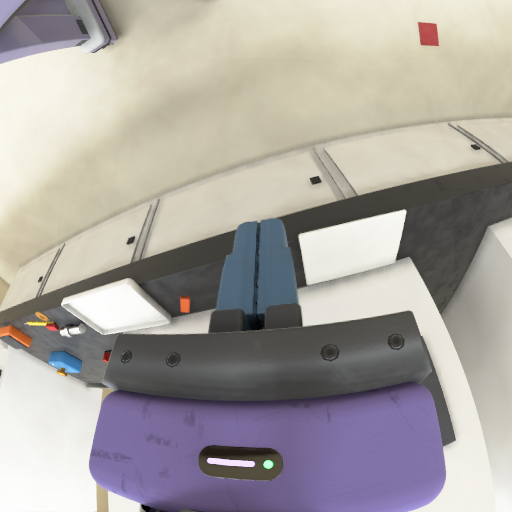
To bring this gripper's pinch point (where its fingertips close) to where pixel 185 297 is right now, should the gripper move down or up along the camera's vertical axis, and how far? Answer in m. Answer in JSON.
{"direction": "down", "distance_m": 0.099}

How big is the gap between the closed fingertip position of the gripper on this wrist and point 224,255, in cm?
36.8

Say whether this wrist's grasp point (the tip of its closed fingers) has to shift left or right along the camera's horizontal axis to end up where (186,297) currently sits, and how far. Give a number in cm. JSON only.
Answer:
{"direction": "left", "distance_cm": 16.4}

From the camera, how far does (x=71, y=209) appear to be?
4.297 ft

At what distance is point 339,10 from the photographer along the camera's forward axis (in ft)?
2.237

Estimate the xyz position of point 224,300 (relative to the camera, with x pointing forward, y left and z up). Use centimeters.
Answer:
(8.6, 1.1, -1.5)

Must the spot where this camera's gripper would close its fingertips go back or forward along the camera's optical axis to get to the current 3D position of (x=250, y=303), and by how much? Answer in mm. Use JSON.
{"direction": "back", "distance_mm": 47}

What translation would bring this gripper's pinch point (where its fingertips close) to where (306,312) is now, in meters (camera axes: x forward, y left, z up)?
(0.399, -0.104, -0.126)

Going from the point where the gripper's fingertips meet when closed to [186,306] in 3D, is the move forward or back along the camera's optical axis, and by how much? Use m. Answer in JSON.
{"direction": "forward", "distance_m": 0.444}

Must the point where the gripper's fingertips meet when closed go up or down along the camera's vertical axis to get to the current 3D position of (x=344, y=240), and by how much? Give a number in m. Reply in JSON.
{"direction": "up", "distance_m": 0.026}

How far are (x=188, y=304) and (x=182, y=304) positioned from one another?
0.047ft

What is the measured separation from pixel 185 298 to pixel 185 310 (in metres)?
0.048

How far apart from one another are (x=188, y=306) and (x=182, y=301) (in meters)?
0.025

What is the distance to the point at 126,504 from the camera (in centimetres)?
31.2

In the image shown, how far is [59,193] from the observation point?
1209 mm

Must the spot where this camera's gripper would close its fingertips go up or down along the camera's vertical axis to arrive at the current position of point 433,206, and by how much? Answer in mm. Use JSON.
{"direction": "up", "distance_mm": 97}

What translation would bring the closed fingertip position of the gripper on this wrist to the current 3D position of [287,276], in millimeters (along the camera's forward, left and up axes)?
(-43, -6, -11)

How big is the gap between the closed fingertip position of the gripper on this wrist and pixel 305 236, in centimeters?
32.8

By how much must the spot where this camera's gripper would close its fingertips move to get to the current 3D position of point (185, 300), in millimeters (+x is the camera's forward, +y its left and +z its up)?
(425, 166, -105)

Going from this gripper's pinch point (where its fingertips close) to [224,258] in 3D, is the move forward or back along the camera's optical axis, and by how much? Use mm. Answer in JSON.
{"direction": "forward", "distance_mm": 357}
